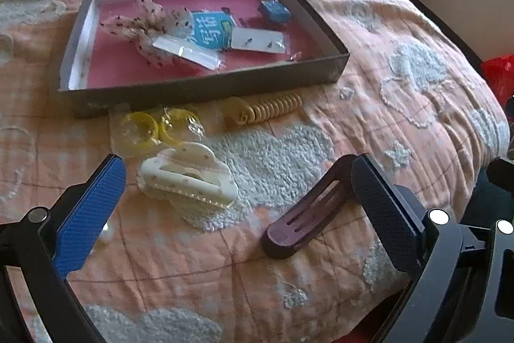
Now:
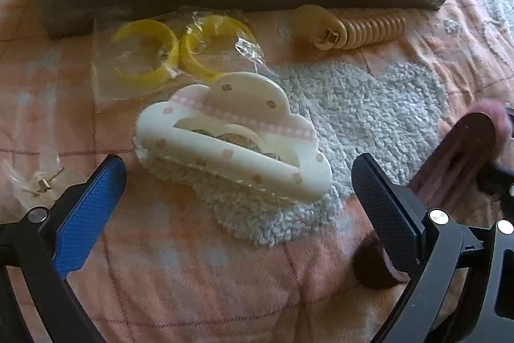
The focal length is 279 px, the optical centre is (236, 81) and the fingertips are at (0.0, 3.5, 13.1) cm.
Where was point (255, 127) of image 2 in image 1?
[199, 168]
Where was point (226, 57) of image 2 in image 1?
[183, 133]
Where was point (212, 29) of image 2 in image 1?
[175, 117]
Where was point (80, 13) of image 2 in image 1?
[98, 106]
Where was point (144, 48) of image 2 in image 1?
[139, 128]
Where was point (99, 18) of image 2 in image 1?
[111, 111]
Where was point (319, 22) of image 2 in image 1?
[238, 109]
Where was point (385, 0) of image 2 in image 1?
[290, 84]
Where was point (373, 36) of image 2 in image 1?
[274, 112]
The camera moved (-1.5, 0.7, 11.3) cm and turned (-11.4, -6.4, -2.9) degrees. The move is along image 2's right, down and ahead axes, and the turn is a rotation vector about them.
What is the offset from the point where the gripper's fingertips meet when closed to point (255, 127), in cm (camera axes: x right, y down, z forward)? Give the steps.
Match in image 1: (199, 168)
Lens distortion: too large to triangulate
Depth by eye ~ 10.5 cm
Right of the camera = (x - centre x) * depth / focal length = (255 - 236) * 10.5 / 279 = 0.7 cm
Down from the camera = (y - centre y) * depth / focal length = (127 - 81) * 10.5 / 279 = 1.7 cm
Offset = (right, down, depth) - fingertips = (0.7, 1.7, 10.5) - (0.0, 3.5, 13.1) = (0.7, -1.8, -2.6) cm
Would closing now pinch that exact spot? no
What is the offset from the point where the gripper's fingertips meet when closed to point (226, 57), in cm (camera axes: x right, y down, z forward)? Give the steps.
Match in image 1: (183, 133)
Lens distortion: too large to triangulate
Depth by eye ~ 13.0 cm
Right of the camera = (x - centre x) * depth / focal length = (226 - 236) * 13.0 / 279 = -0.5 cm
Down from the camera = (y - centre y) * depth / focal length = (57 - 81) * 13.0 / 279 = -1.1 cm
Offset = (right, down, depth) - fingertips = (-0.5, -1.1, 13.0) - (0.0, 3.5, 13.1) = (-0.5, -4.6, -0.1) cm
Would closing now pinch that exact spot? no
